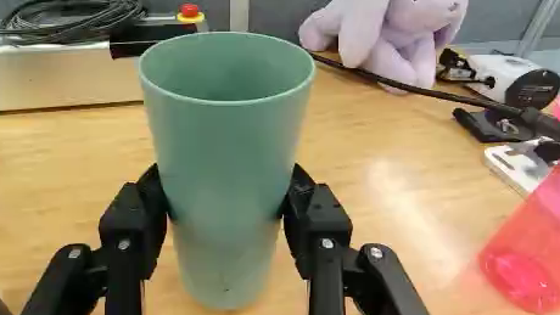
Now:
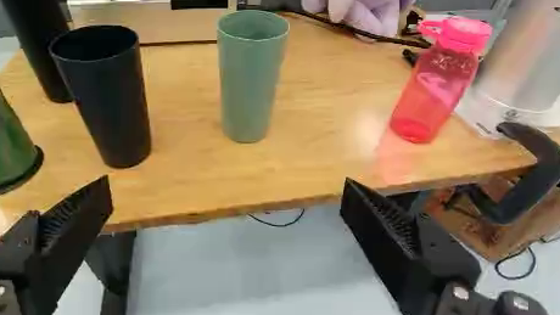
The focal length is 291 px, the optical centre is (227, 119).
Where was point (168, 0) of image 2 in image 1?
[105, 45]
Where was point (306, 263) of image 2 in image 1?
out of view
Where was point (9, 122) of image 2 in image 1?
out of view
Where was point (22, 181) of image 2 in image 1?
out of view
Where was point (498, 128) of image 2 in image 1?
out of view
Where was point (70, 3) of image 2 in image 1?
out of view
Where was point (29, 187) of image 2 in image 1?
out of view
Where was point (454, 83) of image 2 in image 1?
out of view
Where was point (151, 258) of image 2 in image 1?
out of view
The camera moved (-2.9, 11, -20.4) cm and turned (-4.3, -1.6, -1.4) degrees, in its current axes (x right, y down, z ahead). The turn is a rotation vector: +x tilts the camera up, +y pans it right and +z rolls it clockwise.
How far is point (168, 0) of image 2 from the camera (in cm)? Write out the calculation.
Same point in image 1: (105, 45)
Lens distortion: small
Without the rotation = (105, 45) rotated by (4.3, 1.6, 1.4) degrees = (114, 19)
Disparity in x = 114 - 168 = -54 px
Pixels from centre = 114 - 227 = -113 px
Depth = (focal length * move right - pixels from centre * move ahead) / disparity = (291 * (-2.9) - (-113) * (-20.4)) / (-54) = (-843.9 - 2305.2) / (-54) = -3149.1 / (-54) = 58.3 cm
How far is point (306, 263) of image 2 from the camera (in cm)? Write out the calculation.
Same point in image 1: out of view, so can't triangulate
Depth: about 95.1 cm
